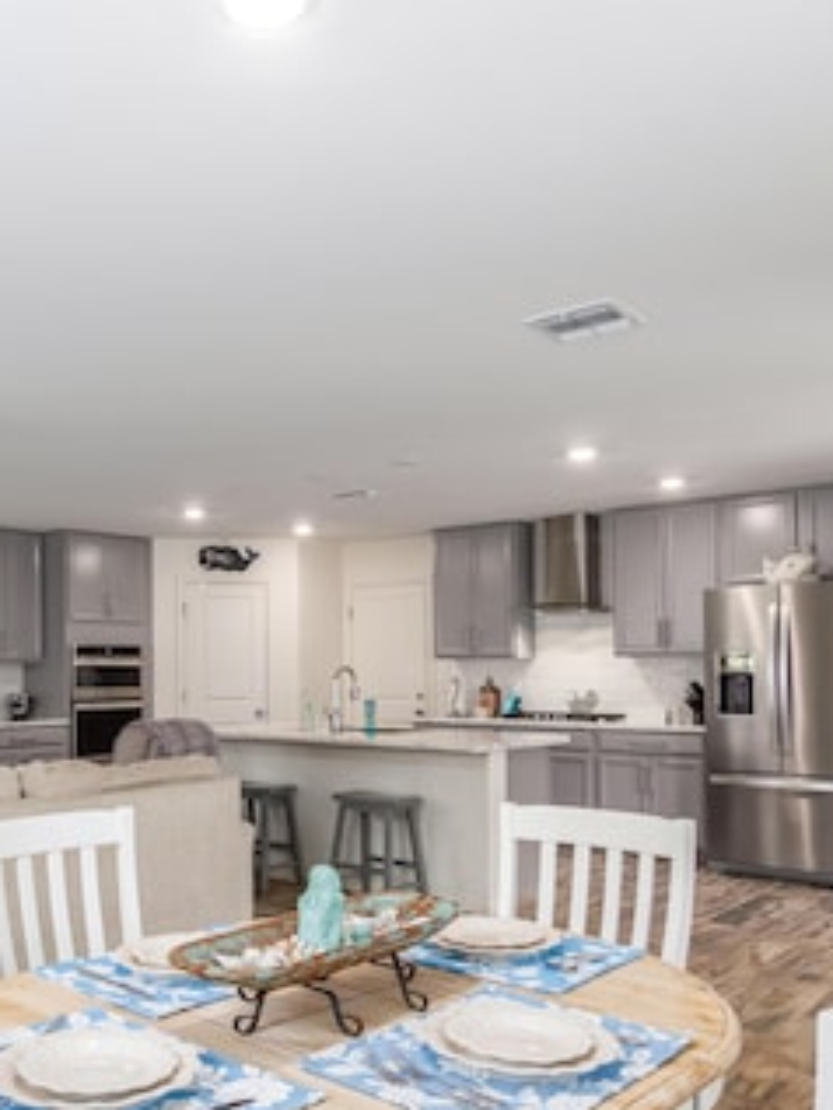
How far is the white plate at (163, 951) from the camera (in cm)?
196.1
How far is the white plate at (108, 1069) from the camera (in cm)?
140.8
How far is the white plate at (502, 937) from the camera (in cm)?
203.1
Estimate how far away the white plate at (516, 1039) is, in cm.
150.3
